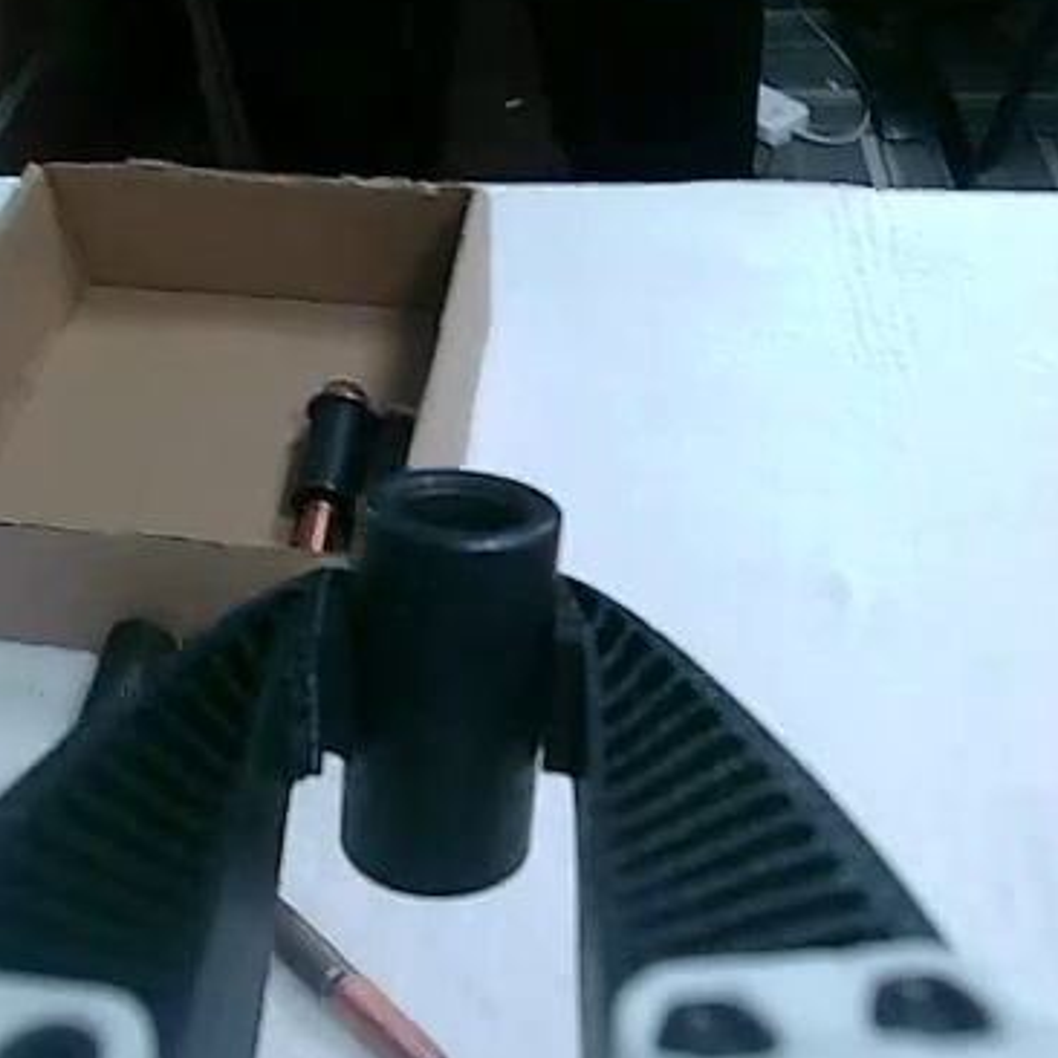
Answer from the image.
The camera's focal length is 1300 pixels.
Operator: What's the grasp width for the black sleeve at (446, 735)? Answer in metres.
Robot: 0.021 meters
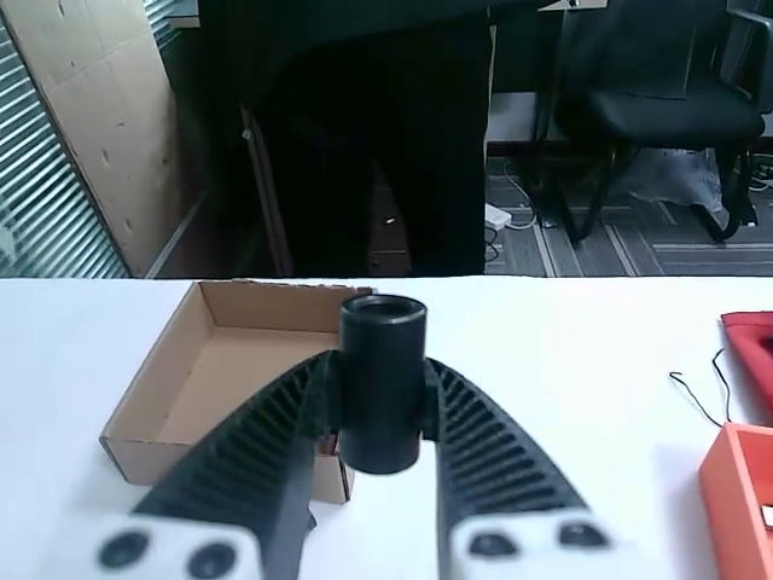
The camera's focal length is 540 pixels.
Operator: What's the grasp width for the upright black sleeve at (383, 344)? Answer in metres.
Robot: 0.020 meters
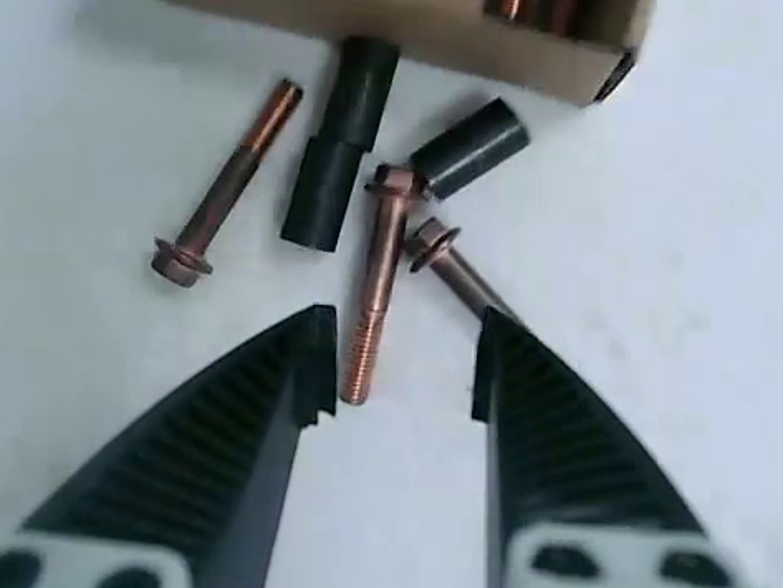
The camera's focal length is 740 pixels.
Operator: What's the grasp width for the short sleeve at (475, 148)? Answer in metres.
Robot: 0.016 meters
